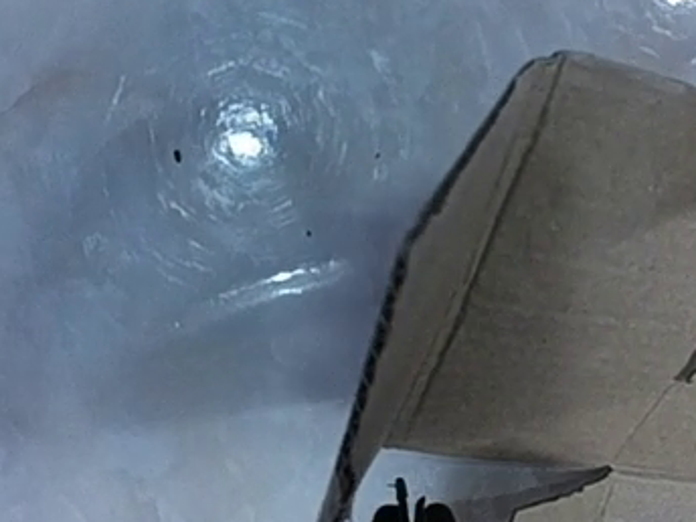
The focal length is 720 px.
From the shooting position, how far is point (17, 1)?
0.486ft

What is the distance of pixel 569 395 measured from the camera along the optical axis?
5.56 inches

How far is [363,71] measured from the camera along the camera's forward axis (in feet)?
0.494

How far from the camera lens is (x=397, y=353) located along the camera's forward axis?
154 mm

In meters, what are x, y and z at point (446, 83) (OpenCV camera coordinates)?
(0.021, -0.038, 0.151)

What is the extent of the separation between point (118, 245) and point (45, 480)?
0.061 meters

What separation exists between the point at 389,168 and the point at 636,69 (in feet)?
0.204

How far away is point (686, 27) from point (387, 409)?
0.373ft

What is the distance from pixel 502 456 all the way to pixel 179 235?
8.7 cm

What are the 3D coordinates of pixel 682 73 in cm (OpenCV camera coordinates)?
(7.9, -4.3, 15.2)

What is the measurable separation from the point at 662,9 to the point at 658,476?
0.363ft

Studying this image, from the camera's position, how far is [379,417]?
156mm

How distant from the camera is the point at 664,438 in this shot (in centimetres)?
14.7

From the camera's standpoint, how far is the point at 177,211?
15.3 cm

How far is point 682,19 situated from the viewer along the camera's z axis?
0.150 metres

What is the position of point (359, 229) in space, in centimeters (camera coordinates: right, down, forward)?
(0.2, -0.7, 15.4)

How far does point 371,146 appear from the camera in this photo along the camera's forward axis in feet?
0.499

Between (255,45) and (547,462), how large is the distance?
4.47 inches
